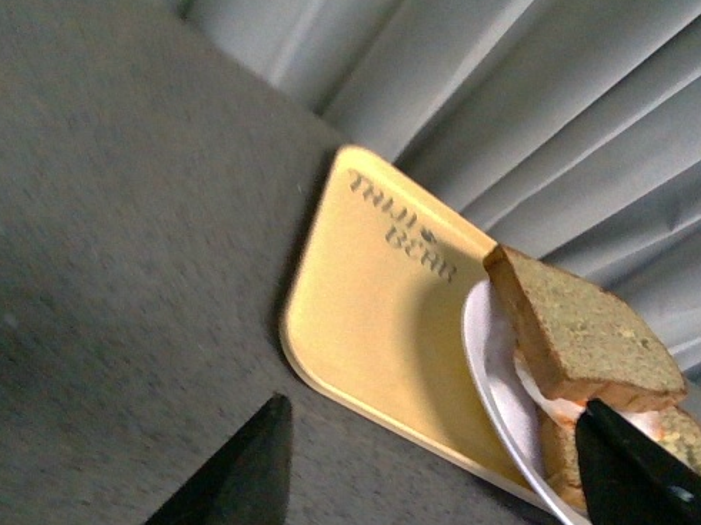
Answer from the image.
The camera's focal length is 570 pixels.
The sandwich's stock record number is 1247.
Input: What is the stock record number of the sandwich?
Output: The stock record number of the sandwich is 1247.
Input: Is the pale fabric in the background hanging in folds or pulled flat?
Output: The fabric is hanging in folds.
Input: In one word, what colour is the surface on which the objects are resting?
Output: Grey.
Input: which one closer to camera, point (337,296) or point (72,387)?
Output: point (72,387)
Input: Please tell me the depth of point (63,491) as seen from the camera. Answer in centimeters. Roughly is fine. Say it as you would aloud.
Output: twenty-one centimetres
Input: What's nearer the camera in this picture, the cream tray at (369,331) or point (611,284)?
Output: the cream tray at (369,331)
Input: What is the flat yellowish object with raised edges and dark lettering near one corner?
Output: It is a tray.
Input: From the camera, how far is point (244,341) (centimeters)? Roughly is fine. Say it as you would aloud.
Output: thirty centimetres
